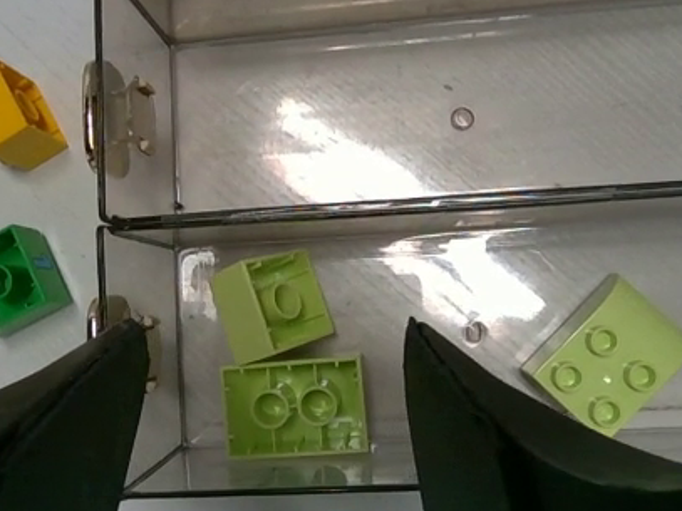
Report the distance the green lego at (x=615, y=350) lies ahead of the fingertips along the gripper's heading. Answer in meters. 0.030
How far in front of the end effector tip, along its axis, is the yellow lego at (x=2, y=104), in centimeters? 10.8
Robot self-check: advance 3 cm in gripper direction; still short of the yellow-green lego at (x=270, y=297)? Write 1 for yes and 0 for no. 1
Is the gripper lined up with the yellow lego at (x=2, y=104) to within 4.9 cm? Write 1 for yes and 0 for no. 0
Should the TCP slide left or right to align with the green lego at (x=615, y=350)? right
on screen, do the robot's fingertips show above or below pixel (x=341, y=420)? above
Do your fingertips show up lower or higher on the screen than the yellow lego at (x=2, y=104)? lower
